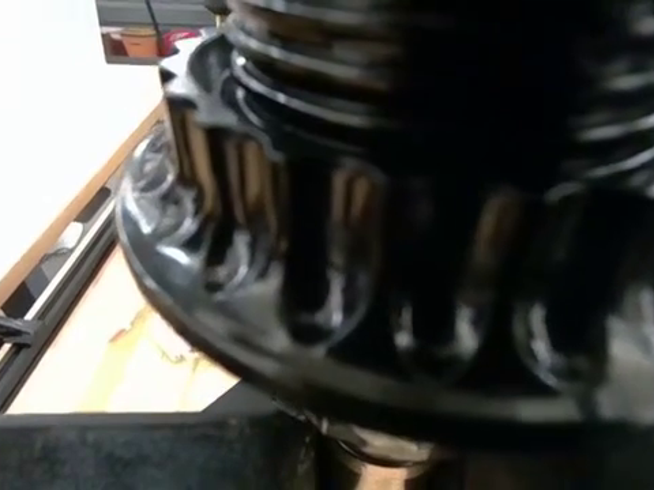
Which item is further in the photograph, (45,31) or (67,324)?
(45,31)

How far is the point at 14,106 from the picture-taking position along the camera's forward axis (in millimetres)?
478

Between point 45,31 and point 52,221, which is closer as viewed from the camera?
point 52,221

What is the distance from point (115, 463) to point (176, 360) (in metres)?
0.30

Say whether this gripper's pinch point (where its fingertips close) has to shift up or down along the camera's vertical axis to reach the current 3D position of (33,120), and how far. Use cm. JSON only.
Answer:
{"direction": "up", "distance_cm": 15.2}

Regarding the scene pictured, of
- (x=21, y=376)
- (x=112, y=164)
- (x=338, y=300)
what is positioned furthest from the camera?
(x=112, y=164)

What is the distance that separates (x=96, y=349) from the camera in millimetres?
314

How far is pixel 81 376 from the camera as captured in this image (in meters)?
0.30

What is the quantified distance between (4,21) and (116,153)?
0.827ft

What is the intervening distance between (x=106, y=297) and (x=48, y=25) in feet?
1.43

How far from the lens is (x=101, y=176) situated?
1.419 feet

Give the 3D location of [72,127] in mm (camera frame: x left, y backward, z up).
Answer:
(273, -474, 127)

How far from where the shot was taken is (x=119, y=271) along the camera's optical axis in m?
0.36

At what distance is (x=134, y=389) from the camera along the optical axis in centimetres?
29.7

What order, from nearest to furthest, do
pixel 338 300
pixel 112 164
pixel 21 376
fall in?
1. pixel 338 300
2. pixel 21 376
3. pixel 112 164

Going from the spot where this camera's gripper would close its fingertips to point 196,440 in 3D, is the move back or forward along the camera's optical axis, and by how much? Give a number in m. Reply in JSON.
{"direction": "back", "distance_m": 0.074}

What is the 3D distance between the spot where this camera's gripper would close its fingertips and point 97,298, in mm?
302

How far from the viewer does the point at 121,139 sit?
1.549 feet

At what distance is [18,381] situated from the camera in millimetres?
292

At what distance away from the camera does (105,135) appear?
0.47 metres

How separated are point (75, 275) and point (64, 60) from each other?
0.36m

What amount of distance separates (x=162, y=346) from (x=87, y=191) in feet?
0.62

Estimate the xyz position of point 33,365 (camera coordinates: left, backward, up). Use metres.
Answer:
(0.203, -0.302, -0.083)

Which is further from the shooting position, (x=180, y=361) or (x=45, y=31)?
(x=45, y=31)

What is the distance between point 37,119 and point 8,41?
0.16m

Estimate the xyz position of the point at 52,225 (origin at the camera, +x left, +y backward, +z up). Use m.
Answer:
(0.234, -0.375, 0.017)

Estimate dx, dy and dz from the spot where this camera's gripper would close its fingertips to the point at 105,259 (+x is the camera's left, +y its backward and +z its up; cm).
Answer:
(19.8, -26.3, 0.8)
